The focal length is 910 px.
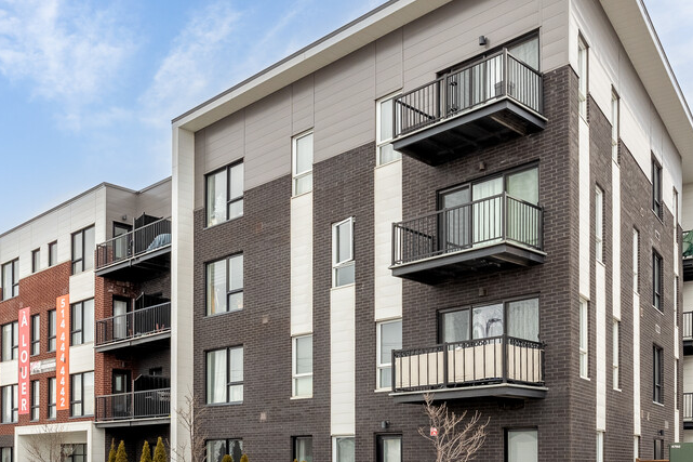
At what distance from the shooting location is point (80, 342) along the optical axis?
35305 millimetres

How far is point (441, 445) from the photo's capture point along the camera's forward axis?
818 inches

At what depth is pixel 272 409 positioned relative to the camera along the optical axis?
26558 mm

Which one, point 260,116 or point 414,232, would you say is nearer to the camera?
point 414,232

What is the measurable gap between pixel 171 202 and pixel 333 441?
11.5 meters

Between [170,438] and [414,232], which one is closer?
[414,232]

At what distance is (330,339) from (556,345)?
7031 millimetres

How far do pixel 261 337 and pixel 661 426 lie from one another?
495 inches

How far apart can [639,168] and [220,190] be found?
13.2 meters

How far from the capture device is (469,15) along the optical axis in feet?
74.7

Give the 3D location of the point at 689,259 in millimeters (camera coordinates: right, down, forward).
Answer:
(12552, 1015, 34812)

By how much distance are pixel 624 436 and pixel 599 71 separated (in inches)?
369

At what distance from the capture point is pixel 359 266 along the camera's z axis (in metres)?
24.7

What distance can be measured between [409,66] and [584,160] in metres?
5.25

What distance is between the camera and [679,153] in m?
35.4

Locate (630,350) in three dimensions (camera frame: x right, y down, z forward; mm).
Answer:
(7675, 3219, 25589)

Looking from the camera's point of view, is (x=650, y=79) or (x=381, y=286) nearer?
(x=381, y=286)

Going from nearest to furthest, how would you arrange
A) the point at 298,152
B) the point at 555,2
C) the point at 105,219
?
the point at 555,2, the point at 298,152, the point at 105,219

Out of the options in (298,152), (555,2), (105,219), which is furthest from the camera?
(105,219)

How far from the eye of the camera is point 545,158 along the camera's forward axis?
68.9ft

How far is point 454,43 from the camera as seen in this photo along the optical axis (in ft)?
75.6

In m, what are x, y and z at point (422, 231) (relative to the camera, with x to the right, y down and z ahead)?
(1.86, -0.01, 22.81)

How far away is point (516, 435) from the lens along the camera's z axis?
20.8 meters
